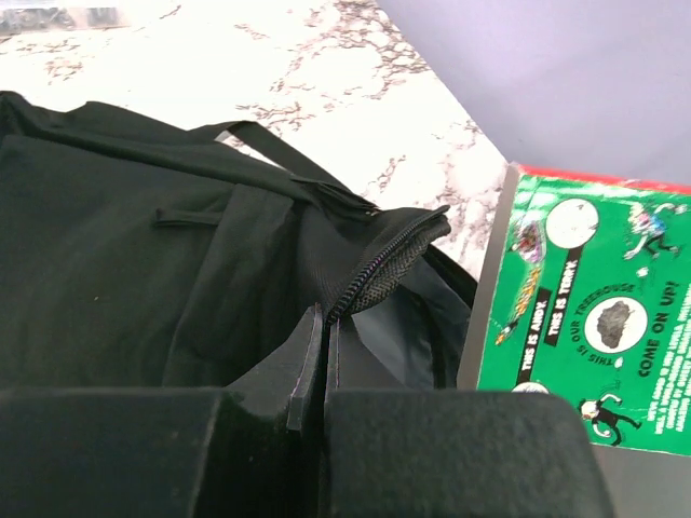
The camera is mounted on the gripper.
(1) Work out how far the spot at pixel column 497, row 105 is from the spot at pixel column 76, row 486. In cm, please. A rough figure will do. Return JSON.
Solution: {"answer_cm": 67}
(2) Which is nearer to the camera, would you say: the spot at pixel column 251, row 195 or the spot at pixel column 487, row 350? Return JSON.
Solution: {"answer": "spot at pixel column 487, row 350"}
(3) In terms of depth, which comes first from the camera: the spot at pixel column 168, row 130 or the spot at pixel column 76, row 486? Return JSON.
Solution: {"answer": "spot at pixel column 76, row 486"}
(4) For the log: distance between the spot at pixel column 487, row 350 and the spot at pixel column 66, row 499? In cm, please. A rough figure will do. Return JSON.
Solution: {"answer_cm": 22}
